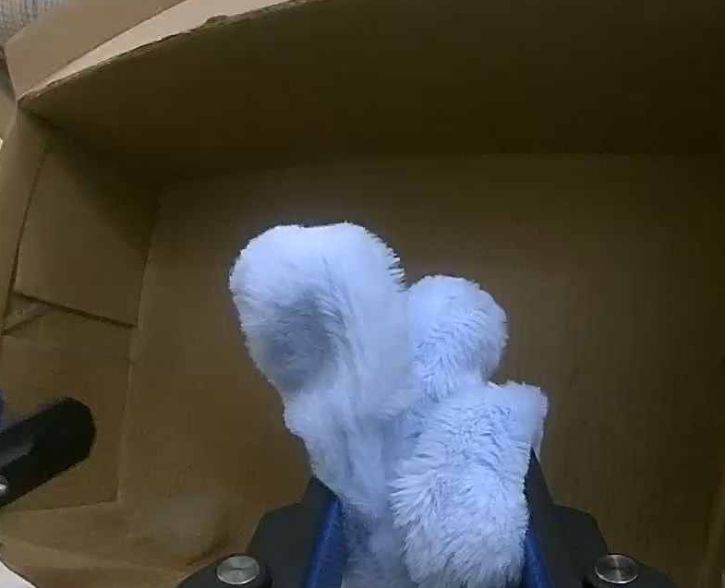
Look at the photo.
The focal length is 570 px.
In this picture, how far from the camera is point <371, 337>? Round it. 0.10 m
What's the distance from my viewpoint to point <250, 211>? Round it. 0.27 m
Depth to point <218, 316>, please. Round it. 0.26 m
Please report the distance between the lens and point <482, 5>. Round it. 0.13 m
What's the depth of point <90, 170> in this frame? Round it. 0.25 m
